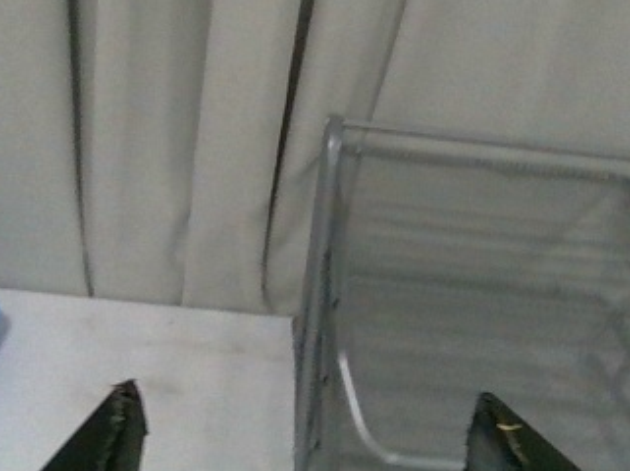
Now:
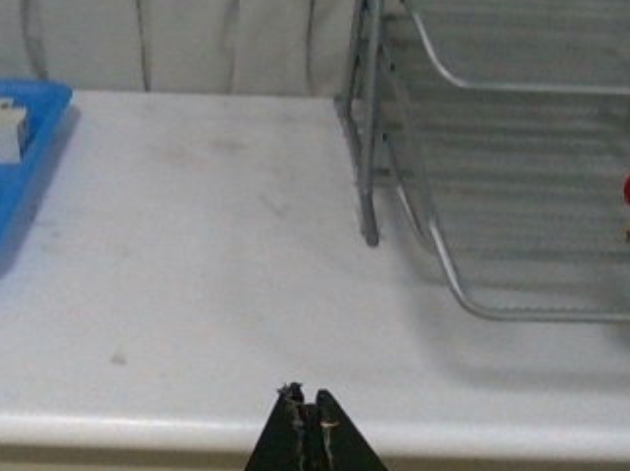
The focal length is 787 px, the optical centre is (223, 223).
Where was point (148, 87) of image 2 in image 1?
[91, 292]
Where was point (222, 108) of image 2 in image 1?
[167, 329]
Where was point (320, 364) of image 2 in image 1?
out of view
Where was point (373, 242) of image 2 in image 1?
out of view
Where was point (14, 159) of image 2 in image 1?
out of view
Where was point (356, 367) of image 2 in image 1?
out of view
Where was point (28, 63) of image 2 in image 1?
out of view
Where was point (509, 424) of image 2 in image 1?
out of view
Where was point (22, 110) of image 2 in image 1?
out of view
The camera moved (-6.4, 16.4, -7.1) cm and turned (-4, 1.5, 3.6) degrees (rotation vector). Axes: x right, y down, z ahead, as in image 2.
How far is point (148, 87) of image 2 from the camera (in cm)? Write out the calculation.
Same point in image 1: (91, 292)
Lens distortion: small
With the camera's turn undone = (91, 292) rotated by (4, -1.5, -3.6) degrees = (73, 246)
Parallax in y = 246 - 87 = 159 px
Pixels from centre = 246 - 223 = 23 px
Depth = (focal length × move down - pixels from centre × move ahead) / parallax = (787 × 16.4 - 23 × (-7.1)) / 159 = (12906.8 - (-163.3)) / 159 = 13070.1 / 159 = 82.2 cm
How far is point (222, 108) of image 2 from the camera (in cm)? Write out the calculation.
Same point in image 1: (167, 329)
Lens distortion: small
With the camera's turn undone = (167, 329) rotated by (4, -1.5, -3.6) degrees = (152, 278)
Parallax in y = 278 - 108 = 170 px
Pixels from centre = 278 - 223 = 55 px
Depth = (focal length × move down - pixels from centre × move ahead) / parallax = (787 × 16.4 - 55 × (-7.1)) / 170 = (12906.8 - (-390.5)) / 170 = 13297.3 / 170 = 78.2 cm
